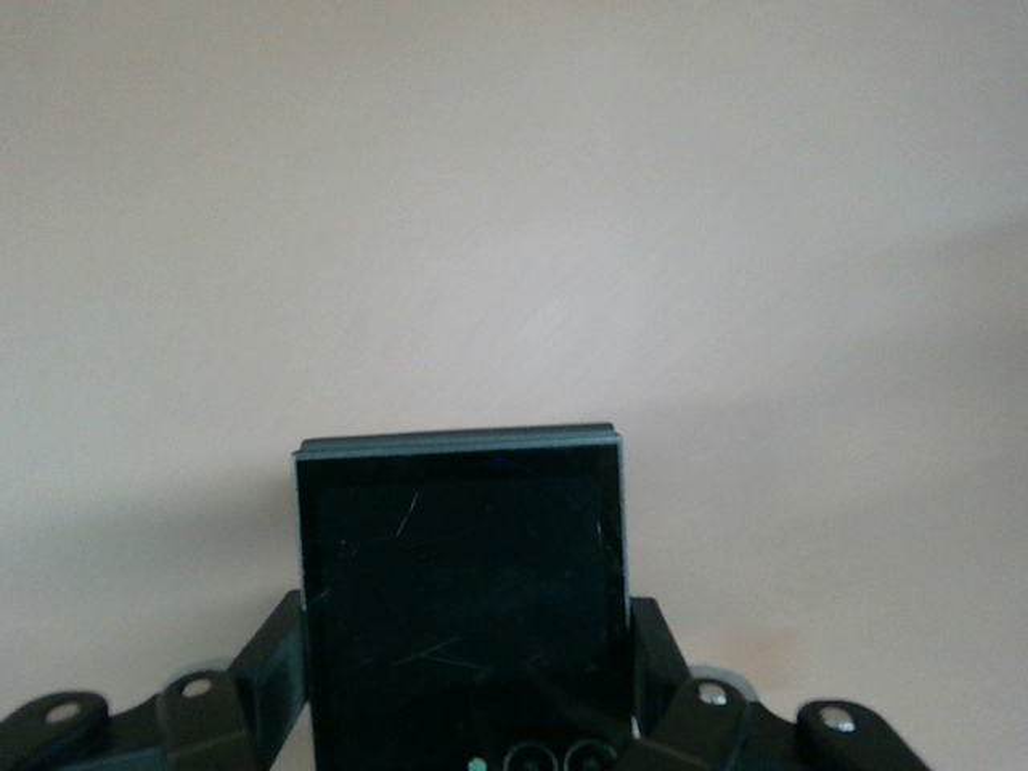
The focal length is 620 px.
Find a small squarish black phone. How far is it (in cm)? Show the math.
Pixel: (461, 553)
Edges: (306, 612), (627, 595)
Size in pixels = √((627 − 306)² + (612 − 595)²) = 321 px
Physical size ≈ 7.1 cm
Depth = focal length × physical size / size in pixels = 620 × 7.1 / 321 = 13.7 cm
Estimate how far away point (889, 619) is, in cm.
24.8
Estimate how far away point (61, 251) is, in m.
0.226
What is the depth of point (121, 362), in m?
0.227
